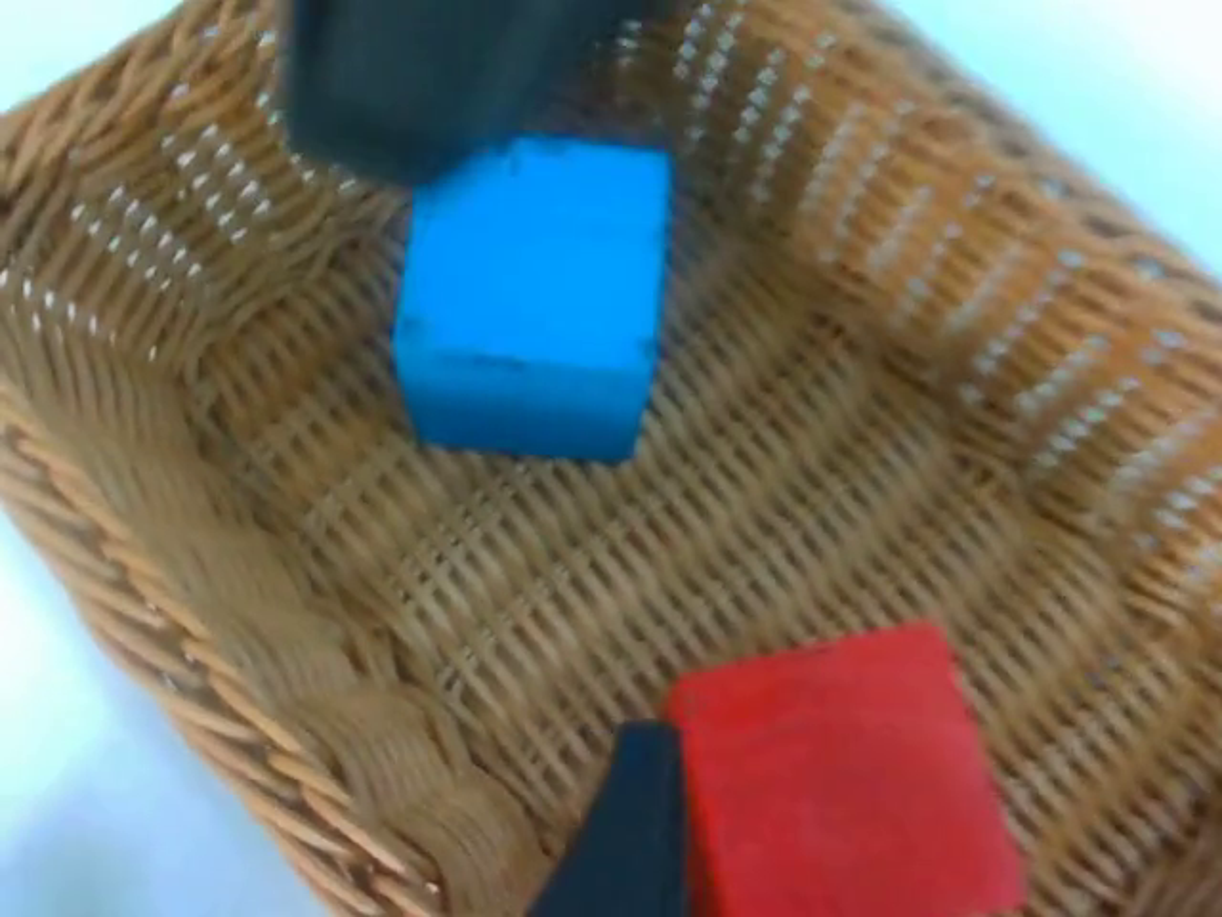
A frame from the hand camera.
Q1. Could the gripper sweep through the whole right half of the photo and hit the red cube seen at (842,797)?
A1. yes

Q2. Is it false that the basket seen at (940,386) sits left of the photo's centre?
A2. yes

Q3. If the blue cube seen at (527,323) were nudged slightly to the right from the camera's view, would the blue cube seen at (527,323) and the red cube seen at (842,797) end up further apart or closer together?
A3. closer together

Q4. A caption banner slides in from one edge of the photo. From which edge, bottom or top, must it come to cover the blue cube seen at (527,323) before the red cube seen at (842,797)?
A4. top

